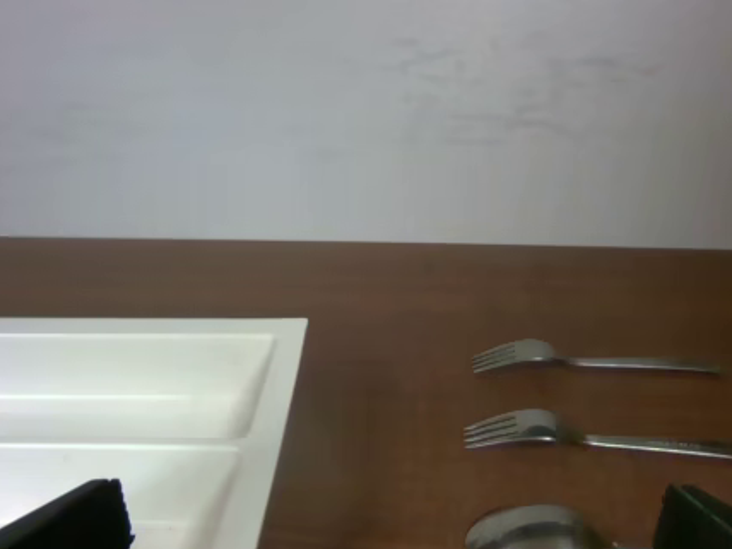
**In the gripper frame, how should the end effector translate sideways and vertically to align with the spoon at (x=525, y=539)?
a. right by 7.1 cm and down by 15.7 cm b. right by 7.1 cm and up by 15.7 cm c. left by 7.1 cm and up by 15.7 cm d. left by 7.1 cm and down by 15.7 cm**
a

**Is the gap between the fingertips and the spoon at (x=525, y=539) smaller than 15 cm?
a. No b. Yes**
a

